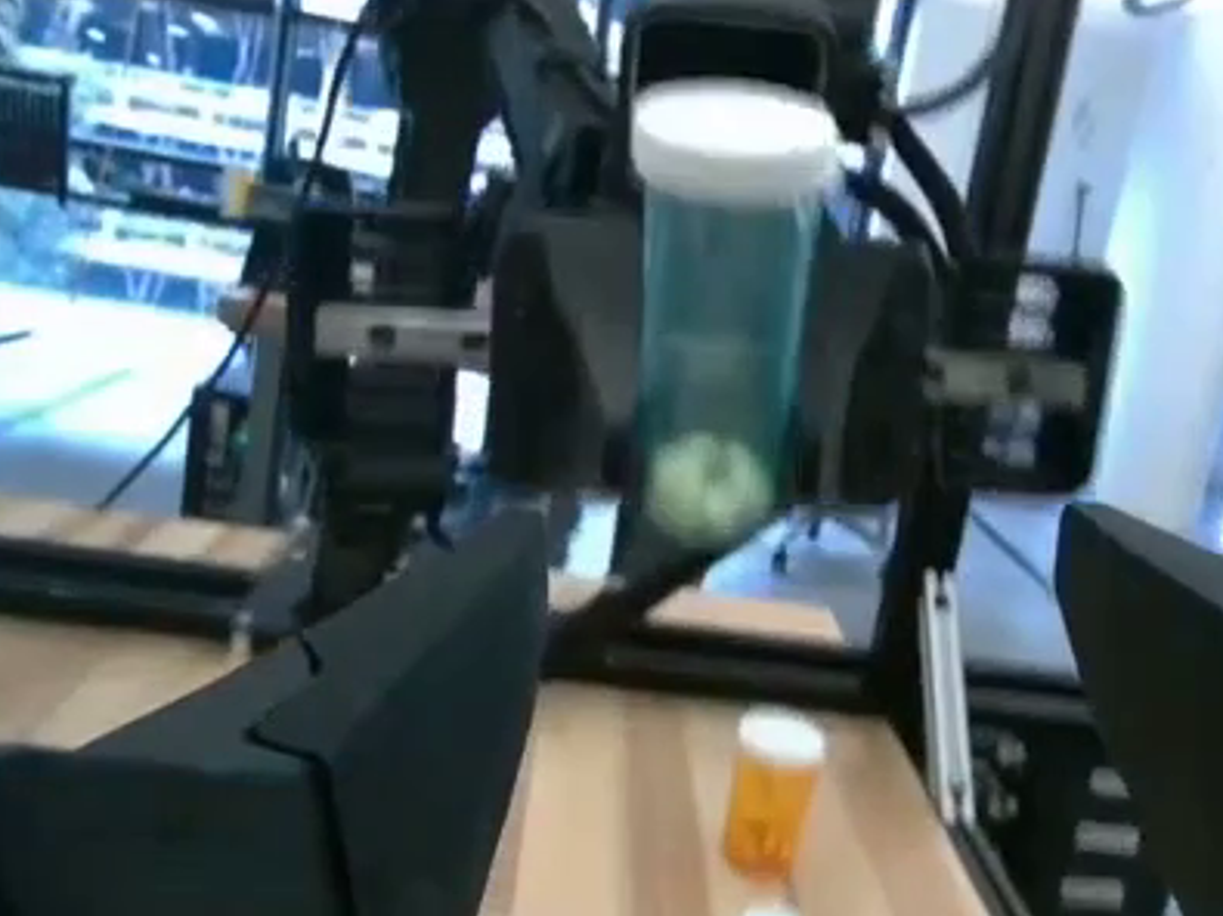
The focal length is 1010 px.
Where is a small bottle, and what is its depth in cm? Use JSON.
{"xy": [732, 134], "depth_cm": 12.4}
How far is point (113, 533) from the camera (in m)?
0.722
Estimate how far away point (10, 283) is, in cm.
375.4
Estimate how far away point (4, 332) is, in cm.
374.1
